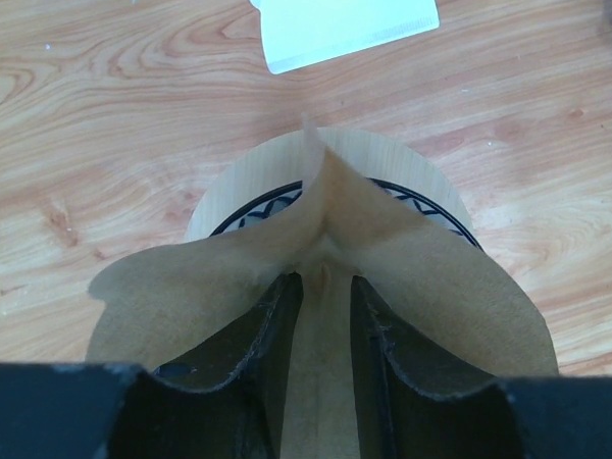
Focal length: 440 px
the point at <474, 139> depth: 11.8 inches
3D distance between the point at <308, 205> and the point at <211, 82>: 7.5 inches
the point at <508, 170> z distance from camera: 12.0 inches
